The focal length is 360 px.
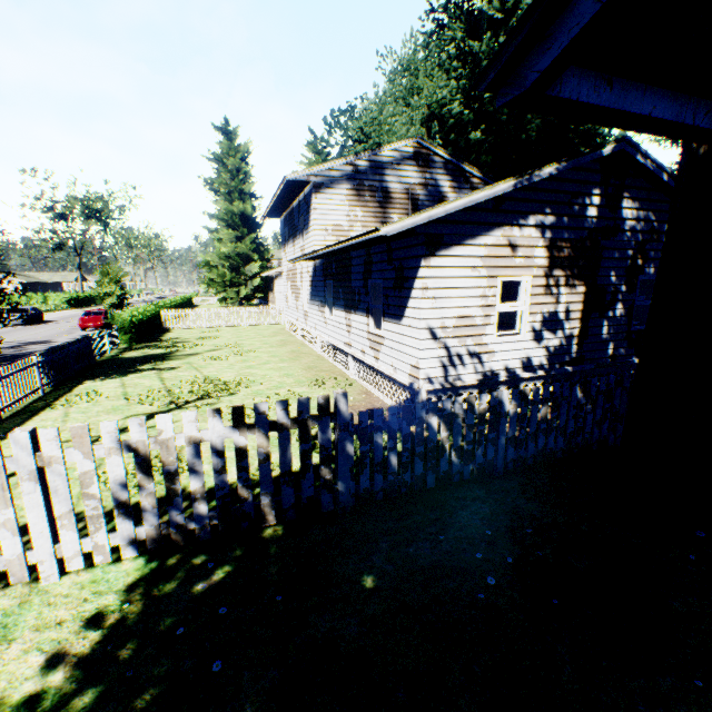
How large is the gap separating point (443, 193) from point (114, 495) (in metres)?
19.0

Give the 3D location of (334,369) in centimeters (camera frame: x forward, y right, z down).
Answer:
(1469, -90, 57)

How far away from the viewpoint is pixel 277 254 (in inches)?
2835

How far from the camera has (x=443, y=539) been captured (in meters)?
4.98

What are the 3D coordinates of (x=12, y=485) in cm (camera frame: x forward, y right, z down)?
(646, -623, 235)

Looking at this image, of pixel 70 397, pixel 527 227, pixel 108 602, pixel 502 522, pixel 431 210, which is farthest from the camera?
pixel 70 397

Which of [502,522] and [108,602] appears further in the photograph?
[502,522]

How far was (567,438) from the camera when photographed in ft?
23.0

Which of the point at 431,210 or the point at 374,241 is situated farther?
the point at 374,241

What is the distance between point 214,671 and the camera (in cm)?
331

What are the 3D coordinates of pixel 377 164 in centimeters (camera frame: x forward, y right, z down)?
(1709, 104, -921)

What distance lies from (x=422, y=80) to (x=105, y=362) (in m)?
32.2

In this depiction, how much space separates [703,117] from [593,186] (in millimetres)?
8762

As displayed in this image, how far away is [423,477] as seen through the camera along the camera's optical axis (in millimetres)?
6027

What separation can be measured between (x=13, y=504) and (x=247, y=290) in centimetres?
4107

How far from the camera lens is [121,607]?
157 inches

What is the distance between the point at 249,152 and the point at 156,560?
187 feet

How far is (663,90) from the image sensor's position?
184cm

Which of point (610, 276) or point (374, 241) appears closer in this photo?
point (374, 241)

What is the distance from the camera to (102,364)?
1631cm

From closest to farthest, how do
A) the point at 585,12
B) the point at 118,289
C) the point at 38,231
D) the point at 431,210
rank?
the point at 585,12, the point at 431,210, the point at 118,289, the point at 38,231

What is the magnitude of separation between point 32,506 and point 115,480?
85cm

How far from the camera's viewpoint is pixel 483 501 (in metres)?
5.82
